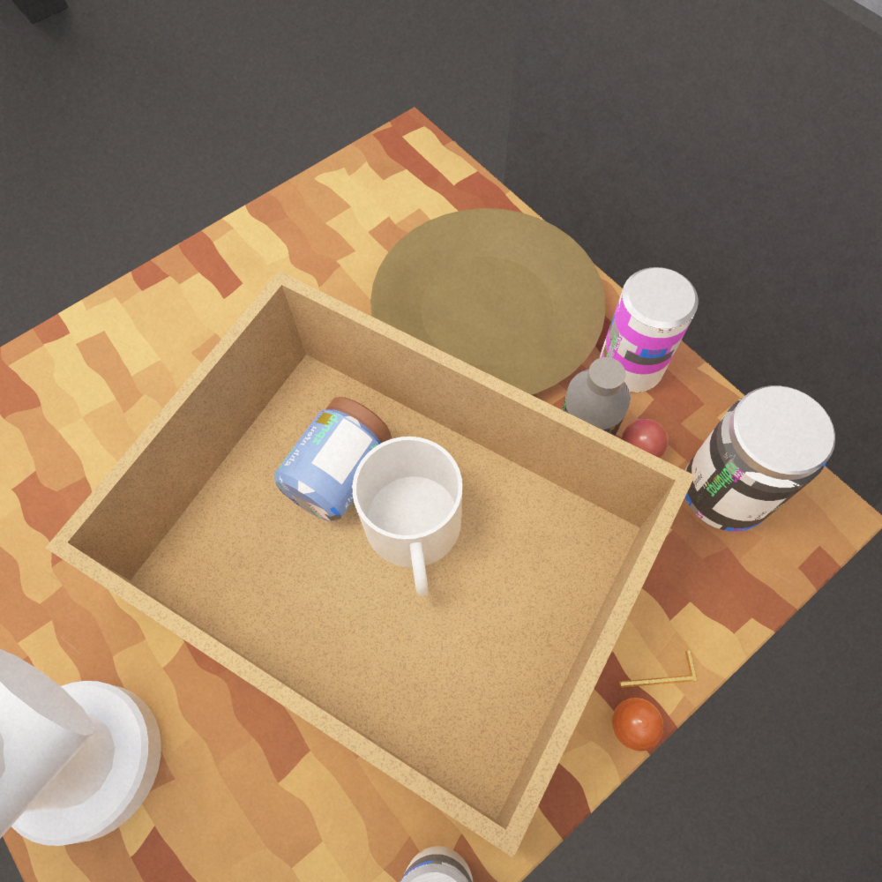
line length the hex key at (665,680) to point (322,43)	2.06 m
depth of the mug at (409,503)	0.67 m
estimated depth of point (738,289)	0.90 m
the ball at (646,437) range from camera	0.66 m
